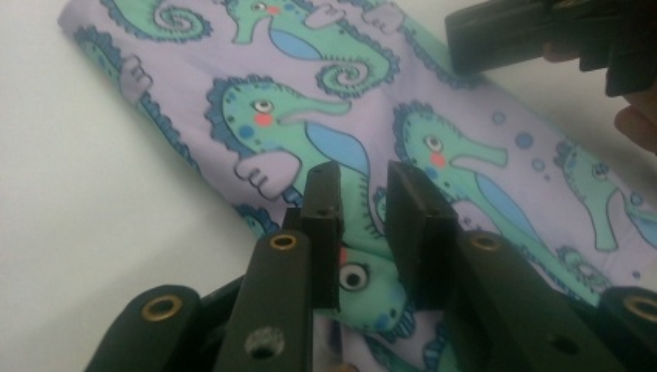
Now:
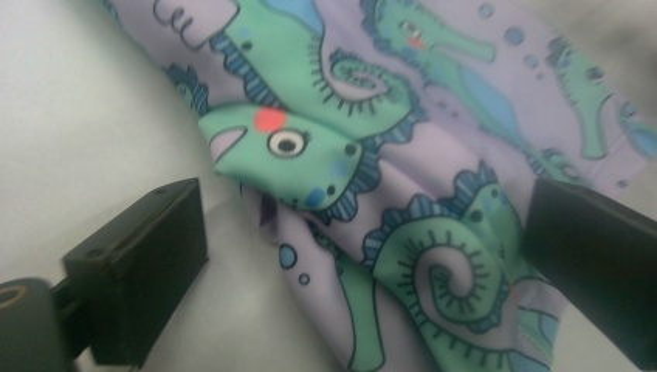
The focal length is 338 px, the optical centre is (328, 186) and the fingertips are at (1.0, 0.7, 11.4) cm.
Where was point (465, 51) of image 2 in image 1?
[480, 159]
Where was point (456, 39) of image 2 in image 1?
[472, 147]
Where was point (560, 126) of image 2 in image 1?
[571, 223]
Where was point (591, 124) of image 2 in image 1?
[600, 219]
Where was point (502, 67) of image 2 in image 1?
[514, 170]
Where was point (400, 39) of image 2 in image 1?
[424, 158]
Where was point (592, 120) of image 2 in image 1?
[602, 214]
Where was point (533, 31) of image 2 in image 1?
[541, 135]
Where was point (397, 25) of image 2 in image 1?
[421, 142]
